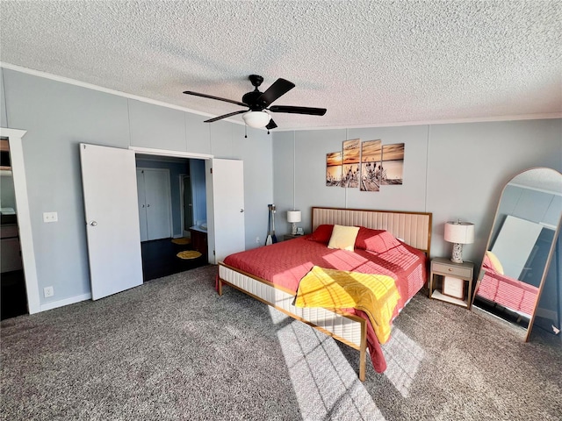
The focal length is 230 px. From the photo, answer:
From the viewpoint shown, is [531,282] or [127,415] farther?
[531,282]

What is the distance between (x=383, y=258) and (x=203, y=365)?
246 centimetres

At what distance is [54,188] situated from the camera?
2.79m

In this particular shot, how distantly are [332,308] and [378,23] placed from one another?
2.22m

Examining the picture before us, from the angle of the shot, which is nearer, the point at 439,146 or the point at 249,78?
the point at 249,78

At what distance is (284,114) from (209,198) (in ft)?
6.64

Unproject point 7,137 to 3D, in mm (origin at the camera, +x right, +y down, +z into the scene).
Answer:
(-2898, -777, 2480)

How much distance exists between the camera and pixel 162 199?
6707mm

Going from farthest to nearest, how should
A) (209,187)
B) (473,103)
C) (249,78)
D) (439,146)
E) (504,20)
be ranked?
(209,187), (439,146), (473,103), (249,78), (504,20)

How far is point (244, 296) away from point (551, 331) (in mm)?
3449

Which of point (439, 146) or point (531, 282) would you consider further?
point (439, 146)

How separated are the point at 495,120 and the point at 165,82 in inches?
171

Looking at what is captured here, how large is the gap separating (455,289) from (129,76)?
4858mm

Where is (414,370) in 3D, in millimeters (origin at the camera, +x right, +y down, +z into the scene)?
(1104, 1330, 1943)

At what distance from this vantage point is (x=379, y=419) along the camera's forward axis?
5.02ft

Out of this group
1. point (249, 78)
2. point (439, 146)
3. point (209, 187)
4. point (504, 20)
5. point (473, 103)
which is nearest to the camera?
point (504, 20)

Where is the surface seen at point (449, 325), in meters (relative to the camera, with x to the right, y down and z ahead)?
(1.87, 1.28, 2.60)

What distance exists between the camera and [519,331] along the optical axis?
2.45 meters

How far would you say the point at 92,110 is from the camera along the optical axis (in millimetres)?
2979

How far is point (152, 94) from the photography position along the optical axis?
10.5 feet

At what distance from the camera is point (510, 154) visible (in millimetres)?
3137

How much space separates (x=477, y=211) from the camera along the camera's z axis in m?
3.35

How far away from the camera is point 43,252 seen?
2.75 m
